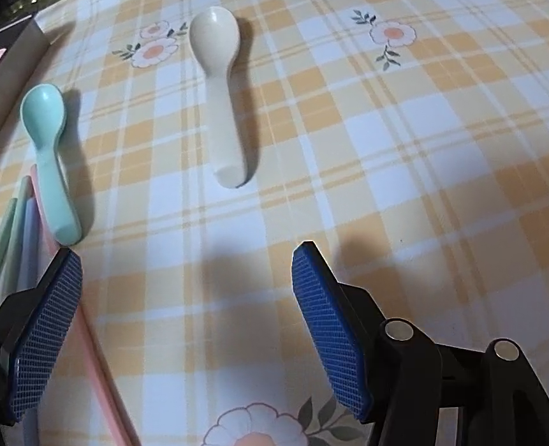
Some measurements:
Query: which is nearer, pixel x=167, y=348 or pixel x=131, y=52
Result: pixel x=167, y=348
Query: What is the depth separation between pixel x=467, y=314 and pixel x=231, y=37, the farther of the two?
Result: about 10.2 centimetres
Query: Camera-wise, pixel x=457, y=214 or pixel x=199, y=224, which is closer?
Result: pixel x=457, y=214
Query: I'd like the distance from the camera to pixel x=399, y=164.
Result: about 17.1 centimetres
